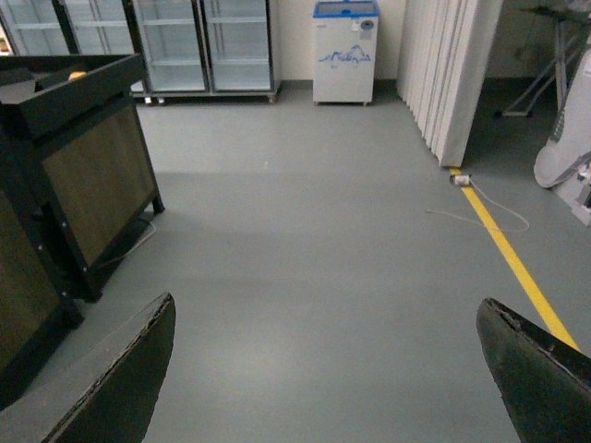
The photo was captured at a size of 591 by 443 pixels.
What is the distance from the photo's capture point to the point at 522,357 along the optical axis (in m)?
0.082

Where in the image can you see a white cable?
[461, 181]

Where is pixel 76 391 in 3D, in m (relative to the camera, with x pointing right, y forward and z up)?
(-0.039, 0.065, -0.030)

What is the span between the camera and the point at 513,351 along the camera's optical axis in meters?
0.085

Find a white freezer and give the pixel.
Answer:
(343, 51)

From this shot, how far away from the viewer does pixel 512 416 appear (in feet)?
0.285

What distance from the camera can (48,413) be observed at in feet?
0.198

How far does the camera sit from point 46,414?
60mm

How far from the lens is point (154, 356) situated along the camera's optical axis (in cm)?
8.6

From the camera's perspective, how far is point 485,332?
96 millimetres

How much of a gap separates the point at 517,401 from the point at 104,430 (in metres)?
0.089

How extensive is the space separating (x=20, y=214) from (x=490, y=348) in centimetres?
114.7

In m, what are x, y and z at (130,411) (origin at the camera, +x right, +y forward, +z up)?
(-0.035, 0.078, -0.040)

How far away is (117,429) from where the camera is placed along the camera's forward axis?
7.4 cm
